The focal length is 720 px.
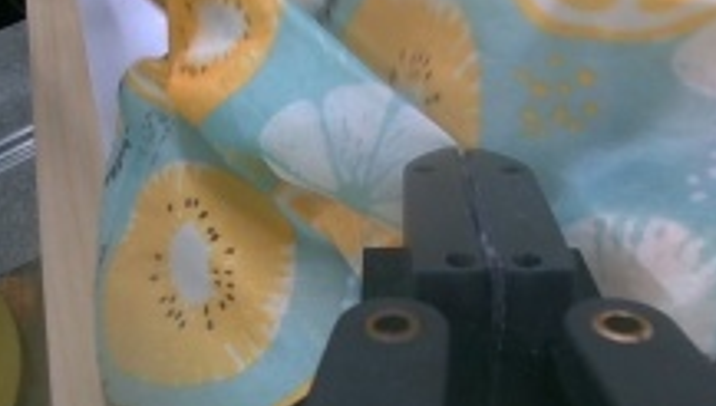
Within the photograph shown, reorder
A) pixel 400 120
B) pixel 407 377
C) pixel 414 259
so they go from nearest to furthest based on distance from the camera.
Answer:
pixel 407 377 < pixel 414 259 < pixel 400 120

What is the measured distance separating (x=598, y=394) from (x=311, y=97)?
11.5 centimetres

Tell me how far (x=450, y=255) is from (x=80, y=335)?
0.181 meters

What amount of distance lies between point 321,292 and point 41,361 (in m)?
0.223

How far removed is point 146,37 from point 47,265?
11.1 centimetres

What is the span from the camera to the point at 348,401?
0.208 ft

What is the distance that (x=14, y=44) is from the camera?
166.0cm

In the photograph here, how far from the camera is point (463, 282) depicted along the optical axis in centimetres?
8.4

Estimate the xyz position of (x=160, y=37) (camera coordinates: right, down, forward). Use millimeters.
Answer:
(-85, -71, 310)

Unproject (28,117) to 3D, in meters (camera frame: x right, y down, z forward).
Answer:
(-0.666, -0.175, 1.482)

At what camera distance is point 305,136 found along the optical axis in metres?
0.163

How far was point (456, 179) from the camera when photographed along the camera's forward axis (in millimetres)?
117

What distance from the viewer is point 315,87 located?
16.7 cm

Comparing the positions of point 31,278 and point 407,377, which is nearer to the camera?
point 407,377

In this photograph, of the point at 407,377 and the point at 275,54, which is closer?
the point at 407,377

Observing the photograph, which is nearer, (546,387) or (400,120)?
(546,387)

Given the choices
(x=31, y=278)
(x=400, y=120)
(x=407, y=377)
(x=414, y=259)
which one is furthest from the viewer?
(x=31, y=278)

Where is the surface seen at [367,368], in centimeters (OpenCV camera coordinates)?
(0.1, 1.5, 6.7)

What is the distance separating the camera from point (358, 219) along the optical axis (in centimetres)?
15.8

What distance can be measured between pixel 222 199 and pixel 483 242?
94mm

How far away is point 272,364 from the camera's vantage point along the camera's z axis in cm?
14.0

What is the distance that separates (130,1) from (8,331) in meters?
0.161

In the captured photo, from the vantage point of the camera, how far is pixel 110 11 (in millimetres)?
336
